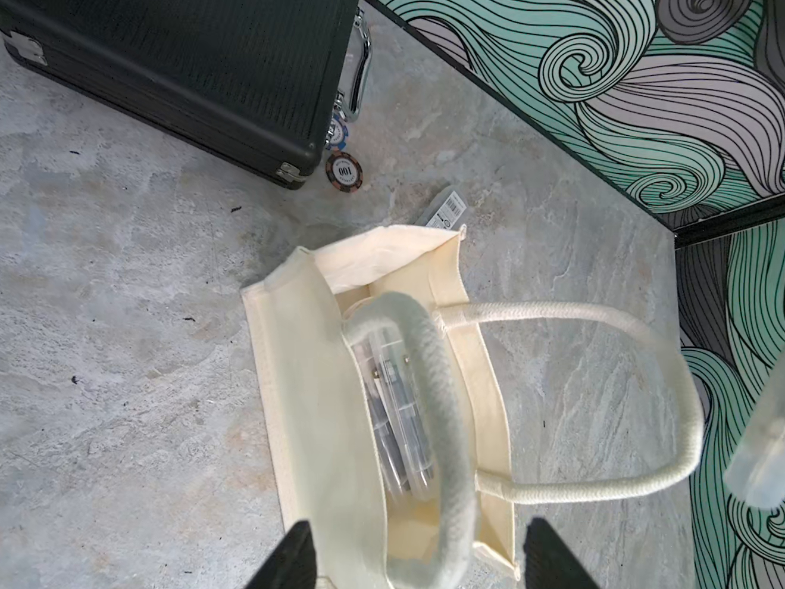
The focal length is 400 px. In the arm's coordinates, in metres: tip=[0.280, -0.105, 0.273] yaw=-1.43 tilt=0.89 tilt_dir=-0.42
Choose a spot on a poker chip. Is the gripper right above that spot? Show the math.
Poker chip: pixel (346, 174)
Spot straight below the gripper: (231, 450)
Offset right in the picture ≈ 0.084 m
Offset up in the picture ≈ 0.253 m
Picture right, in the arm's axes = (cos(yaw), sin(yaw)) = (cos(-1.43), sin(-1.43)) = (0.140, -0.990)
Picture up, in the arm's axes = (-sin(yaw), cos(yaw)) = (0.990, 0.140)
Move = offset right * picture right + offset up * picture up = 0.084 * (0.140, -0.990) + 0.253 * (0.990, 0.140) = (0.262, -0.048) m
Target = tip + move = (0.280, -0.105) + (0.262, -0.048) = (0.542, -0.153) m
Length of the move = sqrt(0.262^2 + (-0.048)^2) = 0.266 m
Lined up (within 0.02 m)? 0.266 >= 0.02, so no
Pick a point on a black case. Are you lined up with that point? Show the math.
Black case: pixel (199, 33)
Spot straight below the gripper: (231, 450)
Offset right in the picture ≈ -0.061 m
Offset up in the picture ≈ 0.286 m
Picture right, in the arm's axes = (cos(yaw), sin(yaw)) = (cos(-1.43), sin(-1.43)) = (0.140, -0.990)
Picture up, in the arm's axes = (-sin(yaw), cos(yaw)) = (0.990, 0.140)
Move = offset right * picture right + offset up * picture up = -0.061 * (0.140, -0.990) + 0.286 * (0.990, 0.140) = (0.275, 0.100) m
Target = tip + move = (0.280, -0.105) + (0.275, 0.100) = (0.555, -0.005) m
Length of the move = sqrt(0.275^2 + 0.100^2) = 0.293 m
Lined up (within 0.02 m)? 0.293 >= 0.02, so no
